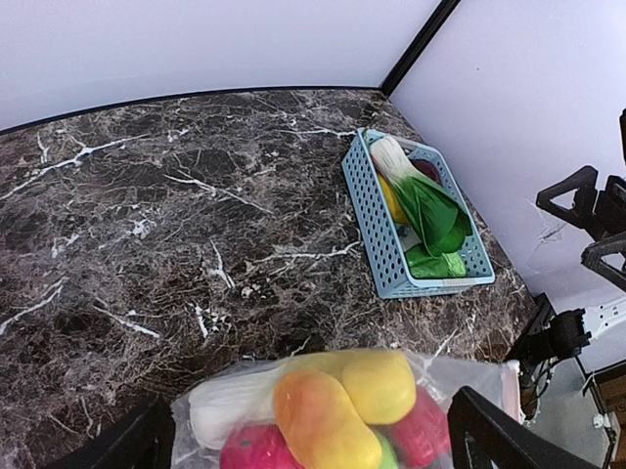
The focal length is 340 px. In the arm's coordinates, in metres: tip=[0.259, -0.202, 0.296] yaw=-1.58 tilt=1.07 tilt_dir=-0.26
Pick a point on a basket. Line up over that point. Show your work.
Basket: at (394, 282)
Going straight down, the gripper lands at: (201, 424)
Gap right in the picture: about 0.231 m
Gap up in the picture: about 0.191 m
Picture right, in the arm's axes = (cos(yaw), sin(yaw)) = (cos(-1.58), sin(-1.58)) = (-0.009, -1.000)
Picture up, in the arm's axes = (-sin(yaw), cos(yaw)) = (1.000, -0.009)
Move = gap right * picture right + gap up * picture up = 0.231 * (-0.009, -1.000) + 0.191 * (1.000, -0.009) = (0.189, -0.233) m
Target = tip + move = (0.259, -0.202) + (0.189, -0.233) = (0.448, -0.435) m
Length of the move = sqrt(0.189^2 + (-0.233)^2) = 0.300 m
Lined up before moving (within 0.02 m)? 0.300 >= 0.02, so no
